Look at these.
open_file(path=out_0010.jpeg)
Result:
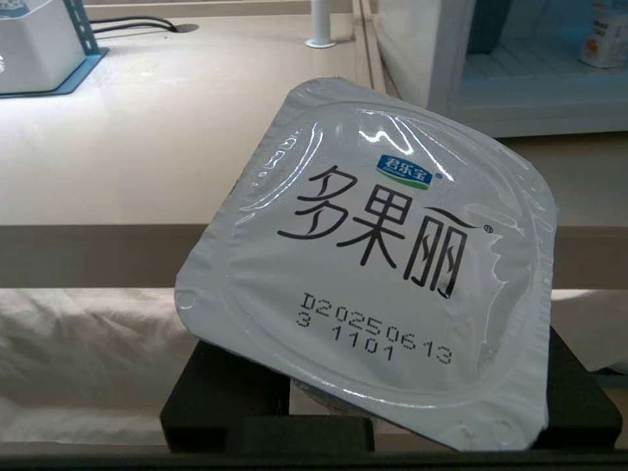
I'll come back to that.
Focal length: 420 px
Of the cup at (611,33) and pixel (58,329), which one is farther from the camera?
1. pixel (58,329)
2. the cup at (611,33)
1.
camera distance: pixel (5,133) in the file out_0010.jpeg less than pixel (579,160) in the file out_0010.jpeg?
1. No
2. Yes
1.
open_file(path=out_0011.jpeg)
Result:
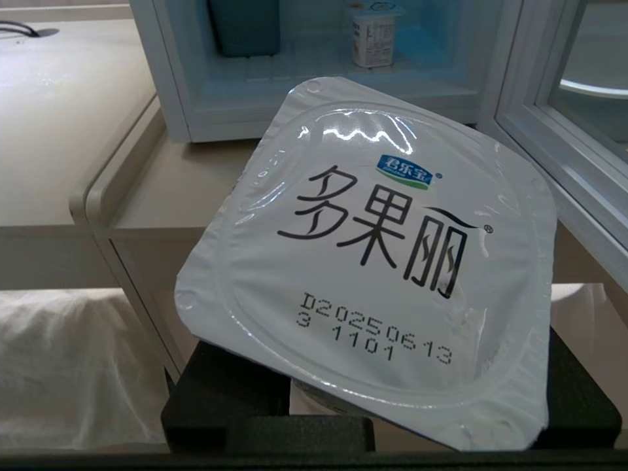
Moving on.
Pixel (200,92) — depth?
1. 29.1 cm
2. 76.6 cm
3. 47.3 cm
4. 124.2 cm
3.
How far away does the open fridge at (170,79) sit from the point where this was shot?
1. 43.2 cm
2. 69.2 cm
1.
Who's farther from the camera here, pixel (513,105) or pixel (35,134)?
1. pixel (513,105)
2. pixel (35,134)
2.
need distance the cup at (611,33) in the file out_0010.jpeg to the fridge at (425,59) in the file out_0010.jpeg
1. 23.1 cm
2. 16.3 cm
1.
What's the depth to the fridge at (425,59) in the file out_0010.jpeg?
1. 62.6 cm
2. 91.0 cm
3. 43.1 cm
3.
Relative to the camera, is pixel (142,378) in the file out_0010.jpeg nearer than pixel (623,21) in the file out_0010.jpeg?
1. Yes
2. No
2.
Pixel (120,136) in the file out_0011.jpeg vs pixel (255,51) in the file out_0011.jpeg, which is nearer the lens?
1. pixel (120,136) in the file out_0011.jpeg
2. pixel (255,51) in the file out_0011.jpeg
1.
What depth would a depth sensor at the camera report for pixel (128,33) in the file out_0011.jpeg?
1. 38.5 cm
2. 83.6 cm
2.
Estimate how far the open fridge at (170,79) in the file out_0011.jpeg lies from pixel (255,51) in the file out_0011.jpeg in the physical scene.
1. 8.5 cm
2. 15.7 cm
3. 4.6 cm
2.
